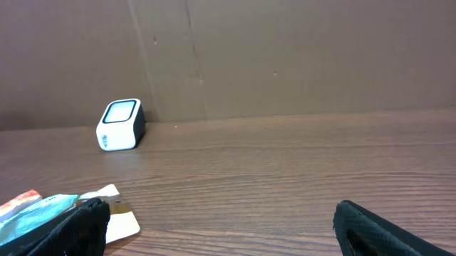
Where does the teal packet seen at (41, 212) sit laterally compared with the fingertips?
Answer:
left 252 mm
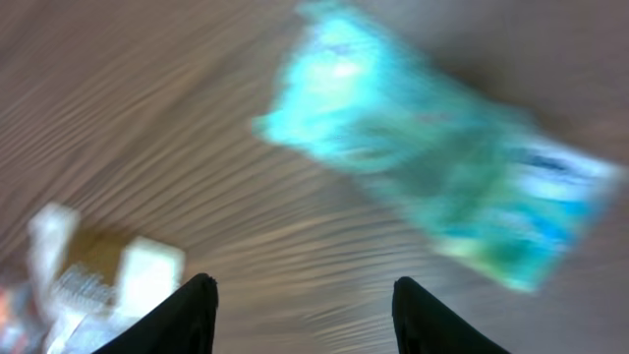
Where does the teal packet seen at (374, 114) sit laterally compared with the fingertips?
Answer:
right 35 mm
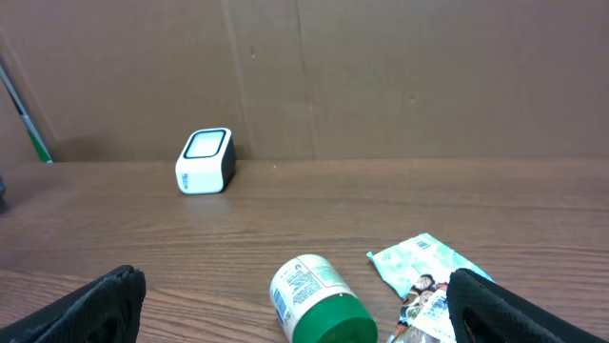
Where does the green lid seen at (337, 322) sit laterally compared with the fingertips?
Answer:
right 25 mm
